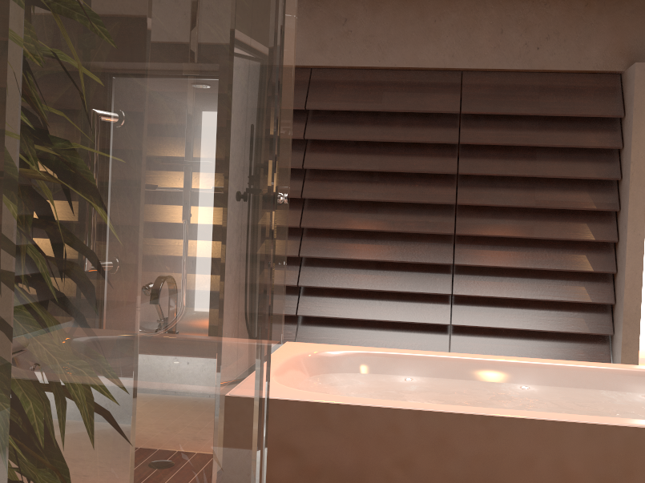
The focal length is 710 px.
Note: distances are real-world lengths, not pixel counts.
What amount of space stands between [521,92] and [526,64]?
0.58 feet

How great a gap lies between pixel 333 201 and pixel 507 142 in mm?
1158

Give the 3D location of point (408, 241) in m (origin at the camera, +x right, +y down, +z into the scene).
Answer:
(0.55, 0.00, 4.51)

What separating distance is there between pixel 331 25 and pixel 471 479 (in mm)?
3279

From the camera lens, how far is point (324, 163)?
4.53 m

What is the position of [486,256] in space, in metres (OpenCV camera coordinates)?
(1.02, 0.09, 4.39)

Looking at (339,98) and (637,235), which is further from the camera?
(339,98)

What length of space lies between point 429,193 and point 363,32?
112 cm

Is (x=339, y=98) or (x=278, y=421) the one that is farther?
(x=339, y=98)

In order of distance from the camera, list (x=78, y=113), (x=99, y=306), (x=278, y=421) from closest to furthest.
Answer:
(x=78, y=113) → (x=99, y=306) → (x=278, y=421)

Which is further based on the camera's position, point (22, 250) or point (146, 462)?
point (146, 462)

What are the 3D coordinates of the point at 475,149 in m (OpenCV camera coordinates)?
(0.97, -0.58, 4.44)

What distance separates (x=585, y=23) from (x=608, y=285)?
1.62 meters

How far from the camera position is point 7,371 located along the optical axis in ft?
0.75

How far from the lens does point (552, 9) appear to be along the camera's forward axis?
4.32 m

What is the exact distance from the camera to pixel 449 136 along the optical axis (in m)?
4.39

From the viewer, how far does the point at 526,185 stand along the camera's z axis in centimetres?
438

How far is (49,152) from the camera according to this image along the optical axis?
242 mm

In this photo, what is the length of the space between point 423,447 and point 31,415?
6.37 ft

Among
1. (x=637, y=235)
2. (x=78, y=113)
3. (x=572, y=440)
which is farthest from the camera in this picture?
(x=637, y=235)

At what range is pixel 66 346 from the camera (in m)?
0.26

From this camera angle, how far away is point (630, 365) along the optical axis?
9.13 feet

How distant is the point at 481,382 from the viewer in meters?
2.78
